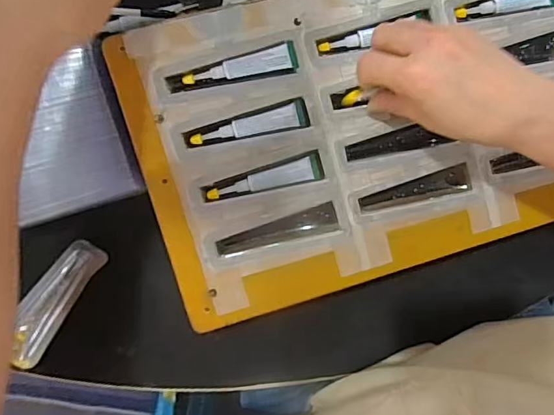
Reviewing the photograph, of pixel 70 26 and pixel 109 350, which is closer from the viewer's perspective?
pixel 70 26

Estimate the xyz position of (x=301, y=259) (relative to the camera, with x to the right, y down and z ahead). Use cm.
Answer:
(2.1, 3.9, 38.3)

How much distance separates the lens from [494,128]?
275mm

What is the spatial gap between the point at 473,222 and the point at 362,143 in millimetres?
112

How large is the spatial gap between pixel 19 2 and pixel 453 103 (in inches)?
9.14

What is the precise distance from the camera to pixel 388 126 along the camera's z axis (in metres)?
0.366

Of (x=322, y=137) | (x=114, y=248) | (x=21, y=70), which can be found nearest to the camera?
(x=21, y=70)

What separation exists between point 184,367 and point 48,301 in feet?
0.382

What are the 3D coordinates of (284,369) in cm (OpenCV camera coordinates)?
(1.0, 13.7, 43.9)

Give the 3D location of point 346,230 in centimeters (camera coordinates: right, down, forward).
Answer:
(5.6, 1.8, 37.8)

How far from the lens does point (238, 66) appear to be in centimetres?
36.2

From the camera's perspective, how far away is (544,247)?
415 mm

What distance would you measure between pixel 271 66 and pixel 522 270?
0.282m

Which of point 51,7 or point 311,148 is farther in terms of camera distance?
point 311,148

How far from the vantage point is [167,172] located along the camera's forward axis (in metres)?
0.377

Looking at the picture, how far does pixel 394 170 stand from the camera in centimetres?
36.9

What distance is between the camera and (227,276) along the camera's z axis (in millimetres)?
385

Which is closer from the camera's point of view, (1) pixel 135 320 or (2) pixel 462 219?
(2) pixel 462 219

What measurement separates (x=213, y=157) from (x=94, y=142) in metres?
0.087

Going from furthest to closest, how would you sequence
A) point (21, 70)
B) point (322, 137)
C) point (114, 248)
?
point (114, 248), point (322, 137), point (21, 70)

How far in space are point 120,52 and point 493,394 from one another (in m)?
0.323

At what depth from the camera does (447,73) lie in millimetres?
270

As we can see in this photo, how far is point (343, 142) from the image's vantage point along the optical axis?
14.52 inches
